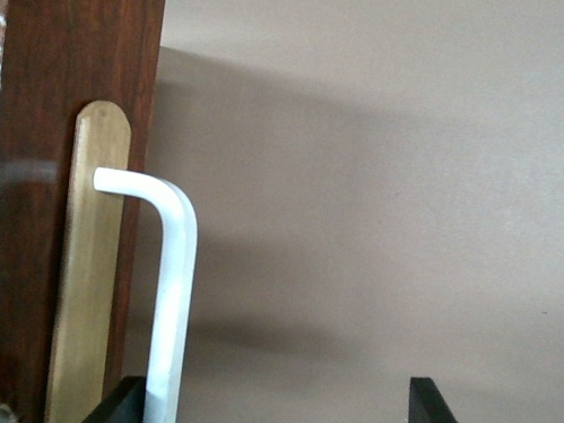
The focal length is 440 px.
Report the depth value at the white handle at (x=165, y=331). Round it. 14 centimetres.
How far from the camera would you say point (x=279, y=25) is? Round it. 29 centimetres.
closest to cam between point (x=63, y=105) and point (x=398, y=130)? Point (x=63, y=105).
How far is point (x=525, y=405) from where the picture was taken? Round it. 25 centimetres.
